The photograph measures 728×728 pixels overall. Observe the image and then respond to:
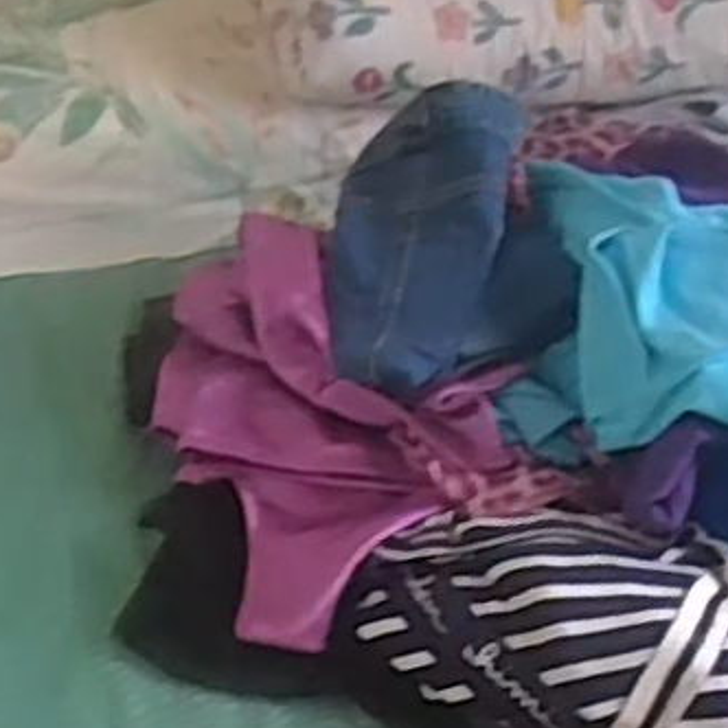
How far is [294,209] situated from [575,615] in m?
0.572

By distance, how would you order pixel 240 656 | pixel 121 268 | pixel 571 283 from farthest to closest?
pixel 121 268 > pixel 571 283 > pixel 240 656

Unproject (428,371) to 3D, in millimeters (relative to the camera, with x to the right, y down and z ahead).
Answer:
(38, 5, 793)

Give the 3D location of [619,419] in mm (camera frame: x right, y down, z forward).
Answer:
(141, 31, 753)

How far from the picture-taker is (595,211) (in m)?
0.882

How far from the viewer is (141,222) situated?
1.131 m

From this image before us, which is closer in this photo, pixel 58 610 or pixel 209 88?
pixel 58 610

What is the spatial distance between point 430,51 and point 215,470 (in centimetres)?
43.3

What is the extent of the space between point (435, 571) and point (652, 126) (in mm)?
495

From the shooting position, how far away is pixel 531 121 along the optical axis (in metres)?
1.172

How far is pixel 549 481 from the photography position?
2.443 ft

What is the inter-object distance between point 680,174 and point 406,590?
0.410 meters

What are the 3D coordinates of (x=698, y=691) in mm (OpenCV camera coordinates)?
(160, 157, 644)

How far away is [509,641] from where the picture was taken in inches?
26.25

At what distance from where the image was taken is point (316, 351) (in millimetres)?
832

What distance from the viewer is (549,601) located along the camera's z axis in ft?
2.207

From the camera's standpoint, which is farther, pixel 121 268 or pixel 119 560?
pixel 121 268

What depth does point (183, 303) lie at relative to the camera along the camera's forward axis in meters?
0.908

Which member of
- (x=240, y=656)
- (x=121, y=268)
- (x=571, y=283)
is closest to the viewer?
(x=240, y=656)

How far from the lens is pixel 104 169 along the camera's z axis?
1098 mm

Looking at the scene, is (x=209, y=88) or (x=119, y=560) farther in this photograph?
(x=209, y=88)

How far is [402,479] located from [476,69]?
1.493ft

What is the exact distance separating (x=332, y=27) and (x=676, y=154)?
28.7 cm
